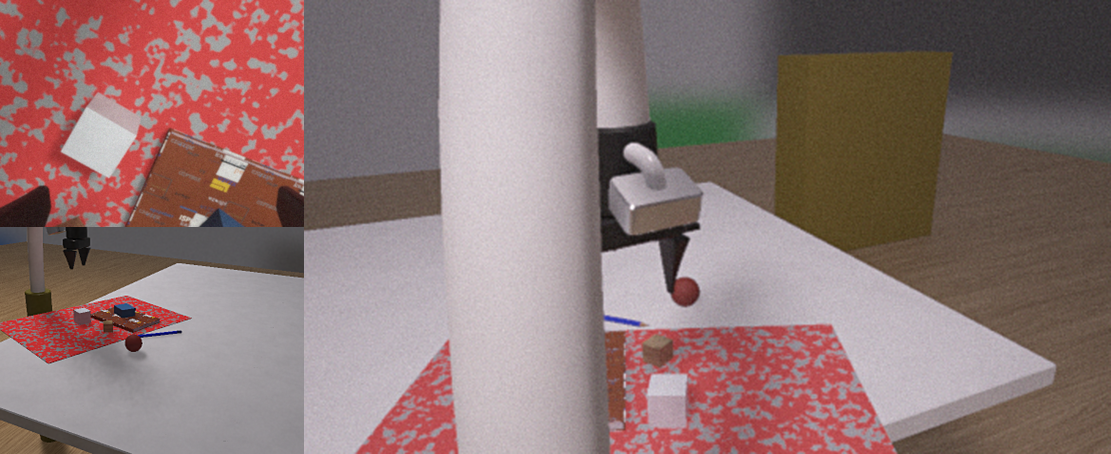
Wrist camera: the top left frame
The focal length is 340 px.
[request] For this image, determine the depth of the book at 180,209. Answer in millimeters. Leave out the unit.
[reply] 265
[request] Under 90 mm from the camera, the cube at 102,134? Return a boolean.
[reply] False
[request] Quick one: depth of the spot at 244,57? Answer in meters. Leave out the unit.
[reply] 0.237
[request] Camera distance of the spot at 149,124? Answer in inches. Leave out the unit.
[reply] 10.1
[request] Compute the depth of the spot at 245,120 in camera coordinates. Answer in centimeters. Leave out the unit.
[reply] 25.1
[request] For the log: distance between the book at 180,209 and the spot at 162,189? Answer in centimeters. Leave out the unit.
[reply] 2.3
